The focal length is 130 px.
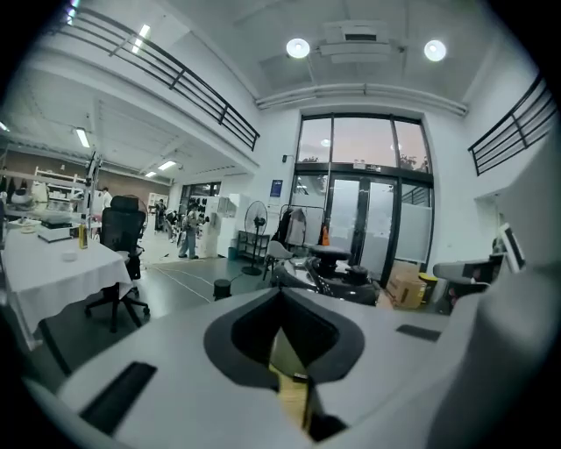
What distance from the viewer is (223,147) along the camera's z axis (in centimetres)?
247.4

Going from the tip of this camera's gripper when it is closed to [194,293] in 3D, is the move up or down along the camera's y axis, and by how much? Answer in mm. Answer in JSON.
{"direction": "down", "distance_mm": 863}

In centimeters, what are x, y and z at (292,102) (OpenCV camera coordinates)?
(36.7, -352.9, 303.2)

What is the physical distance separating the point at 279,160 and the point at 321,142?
127.9cm

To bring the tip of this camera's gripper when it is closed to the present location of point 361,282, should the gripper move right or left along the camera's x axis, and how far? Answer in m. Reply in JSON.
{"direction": "right", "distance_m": 0.139}

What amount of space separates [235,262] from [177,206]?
4.44 meters

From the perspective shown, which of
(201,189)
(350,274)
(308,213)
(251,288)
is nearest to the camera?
(350,274)

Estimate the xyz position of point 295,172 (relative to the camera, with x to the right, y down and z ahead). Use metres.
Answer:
(0.434, -1.383, 3.418)

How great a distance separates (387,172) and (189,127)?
4.15 metres

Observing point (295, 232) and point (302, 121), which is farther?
point (302, 121)

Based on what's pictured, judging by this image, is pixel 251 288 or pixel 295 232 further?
pixel 295 232

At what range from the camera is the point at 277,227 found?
10.444 ft

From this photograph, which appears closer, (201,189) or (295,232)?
(295,232)

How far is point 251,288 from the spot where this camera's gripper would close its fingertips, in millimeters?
2109

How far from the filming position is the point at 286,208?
10.319 ft

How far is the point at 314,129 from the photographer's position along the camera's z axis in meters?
3.33

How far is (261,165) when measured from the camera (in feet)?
11.57

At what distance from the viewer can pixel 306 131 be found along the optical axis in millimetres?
3419

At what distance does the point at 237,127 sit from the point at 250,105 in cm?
109.3

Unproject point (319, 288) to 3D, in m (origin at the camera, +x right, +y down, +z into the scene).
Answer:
(0.064, 0.106, 0.196)

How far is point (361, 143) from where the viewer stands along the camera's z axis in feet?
9.17

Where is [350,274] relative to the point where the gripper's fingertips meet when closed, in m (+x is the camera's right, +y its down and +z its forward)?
(0.122, 0.042, 0.108)

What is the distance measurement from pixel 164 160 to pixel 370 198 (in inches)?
224.99

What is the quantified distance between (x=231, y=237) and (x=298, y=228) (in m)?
1.64

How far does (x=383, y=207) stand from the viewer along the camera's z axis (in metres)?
2.53

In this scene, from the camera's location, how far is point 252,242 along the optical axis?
134.02 inches

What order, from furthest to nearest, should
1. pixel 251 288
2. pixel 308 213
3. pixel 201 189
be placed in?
pixel 201 189
pixel 308 213
pixel 251 288
